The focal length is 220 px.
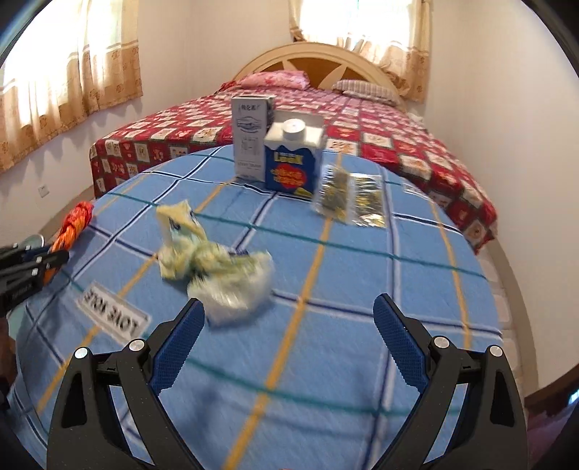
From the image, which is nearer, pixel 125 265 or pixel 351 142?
pixel 125 265

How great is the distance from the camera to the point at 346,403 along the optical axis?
0.11 metres

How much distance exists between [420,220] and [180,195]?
1.092ft

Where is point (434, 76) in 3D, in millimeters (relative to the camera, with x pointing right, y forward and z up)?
(1532, 1456, 1667)

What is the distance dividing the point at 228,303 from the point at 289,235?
0.11 m

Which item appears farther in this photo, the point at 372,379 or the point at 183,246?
the point at 183,246

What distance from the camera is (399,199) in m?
0.29

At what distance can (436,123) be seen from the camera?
69.90 inches

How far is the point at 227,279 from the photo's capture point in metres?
0.16

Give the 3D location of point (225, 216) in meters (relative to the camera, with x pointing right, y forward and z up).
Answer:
(-0.072, 0.258, 0.024)

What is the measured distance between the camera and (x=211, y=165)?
359 millimetres

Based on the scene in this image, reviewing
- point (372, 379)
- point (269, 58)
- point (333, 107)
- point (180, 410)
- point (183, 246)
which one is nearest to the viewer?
point (180, 410)

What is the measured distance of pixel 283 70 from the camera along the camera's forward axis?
6.096ft

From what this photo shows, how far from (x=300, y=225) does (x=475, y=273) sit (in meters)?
0.22

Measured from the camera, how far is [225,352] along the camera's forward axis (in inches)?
5.62

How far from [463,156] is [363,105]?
4.156 ft

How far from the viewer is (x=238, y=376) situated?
5.09 inches

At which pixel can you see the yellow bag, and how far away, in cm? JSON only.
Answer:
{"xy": [214, 268], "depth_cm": 16.7}
